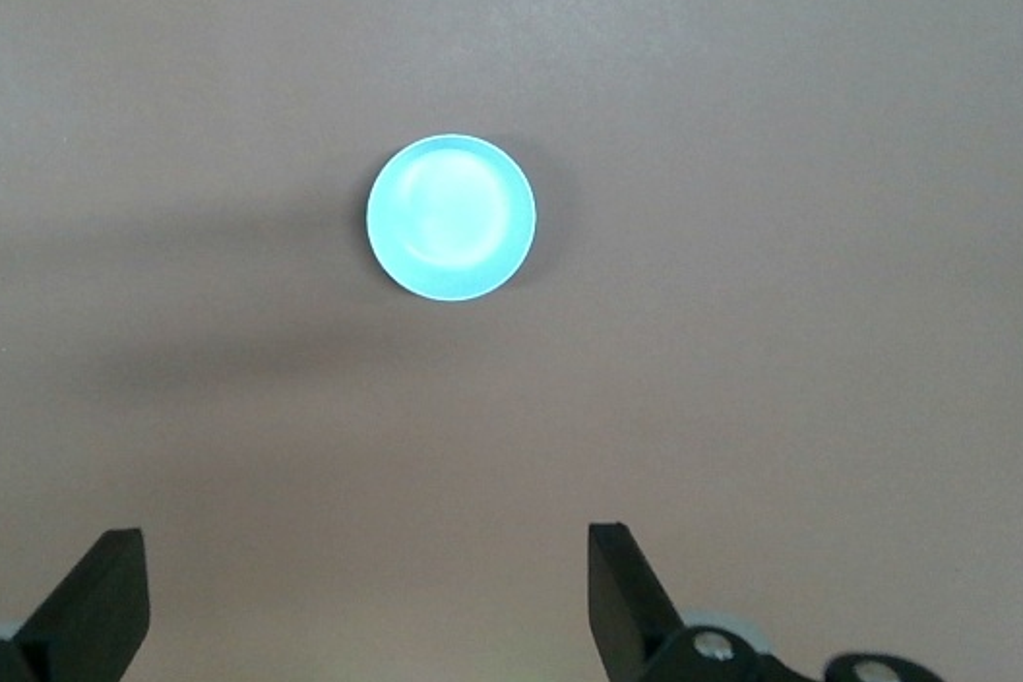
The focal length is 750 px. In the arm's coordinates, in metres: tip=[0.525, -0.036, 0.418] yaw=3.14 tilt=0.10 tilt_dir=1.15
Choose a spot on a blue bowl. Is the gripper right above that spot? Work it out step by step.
Blue bowl: pixel (452, 217)
Spot straight below the gripper: (419, 230)
Gap right in the image ≈ 0.025 m
Gap up in the image ≈ 0.009 m
Image right, in the arm's axes = (cos(yaw), sin(yaw)) = (cos(3.14), sin(3.14)) = (-1.000, 0.002)
Image up, in the arm's axes = (-sin(yaw), cos(yaw)) = (-0.002, -1.000)
Move = gap right × image right + gap up × image up = 0.025 × (-1.000, 0.002) + 0.009 × (-0.002, -1.000) = (-0.025, -0.009) m
Target = tip + move = (0.525, -0.036) + (-0.025, -0.009) = (0.500, -0.045) m
Length of the move = √((-0.025)² + (-0.009)²) = 0.027 m
Lined up (within 0.02 m)? 0.027 ≥ 0.02, so no
